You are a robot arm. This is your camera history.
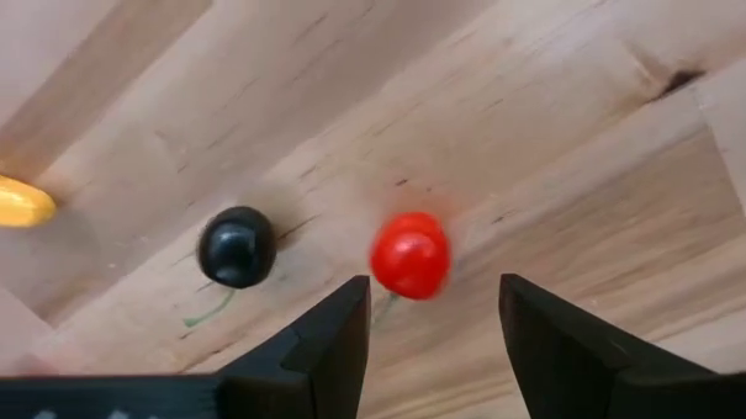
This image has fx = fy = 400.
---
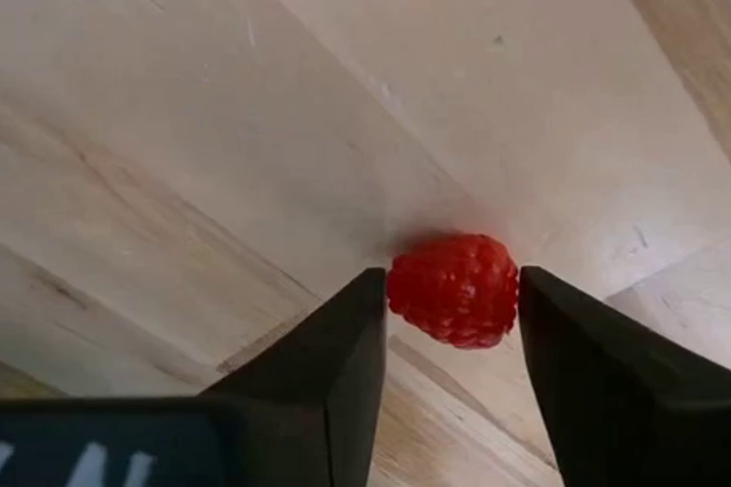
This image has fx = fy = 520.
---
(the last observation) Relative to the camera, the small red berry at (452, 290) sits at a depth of 10.3 cm.
